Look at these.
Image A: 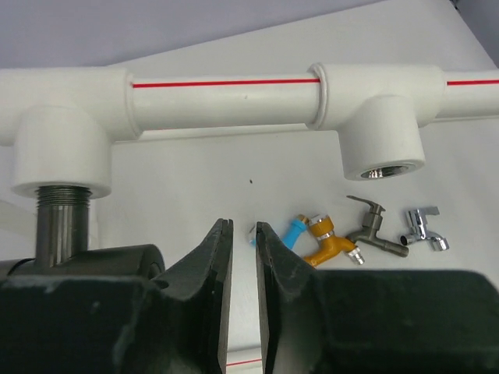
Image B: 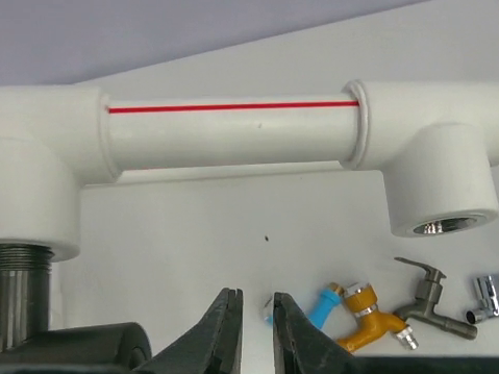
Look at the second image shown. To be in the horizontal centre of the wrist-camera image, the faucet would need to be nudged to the left.
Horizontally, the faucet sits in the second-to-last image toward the right.
